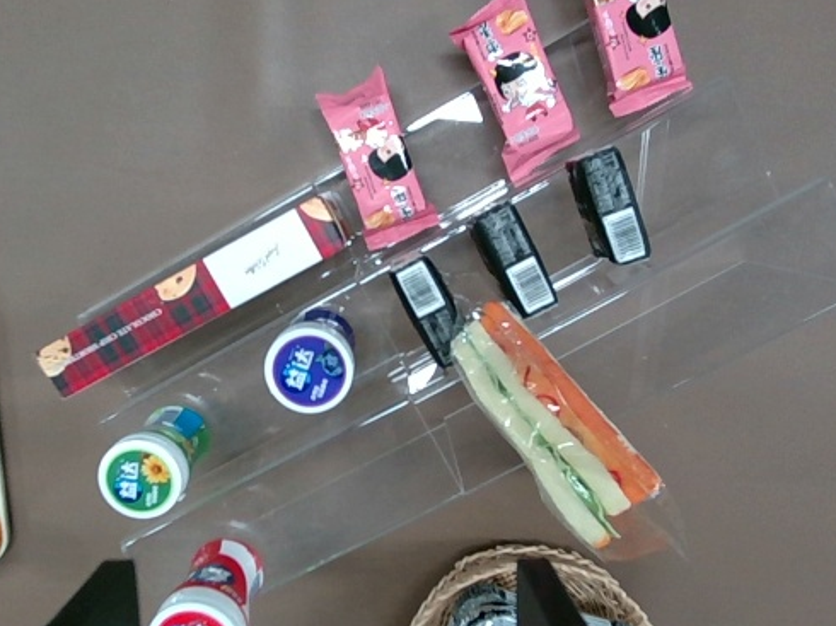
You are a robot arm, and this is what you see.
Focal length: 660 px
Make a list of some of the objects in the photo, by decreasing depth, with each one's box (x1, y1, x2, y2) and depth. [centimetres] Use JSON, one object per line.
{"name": "pink snack packet", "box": [316, 67, 440, 251], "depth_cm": 48.3}
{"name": "red plaid cookie box", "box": [36, 196, 348, 397], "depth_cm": 44.8}
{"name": "white plastic container", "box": [97, 406, 210, 519], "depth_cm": 42.4}
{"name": "small black box", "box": [391, 258, 462, 367], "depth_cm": 42.0}
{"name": "small black box", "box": [473, 203, 558, 317], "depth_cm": 41.4}
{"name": "small black box", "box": [568, 147, 650, 264], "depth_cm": 40.7}
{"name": "white plastic container", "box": [264, 309, 355, 414], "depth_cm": 40.6}
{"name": "wrapped sandwich", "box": [452, 302, 669, 558], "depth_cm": 34.3}

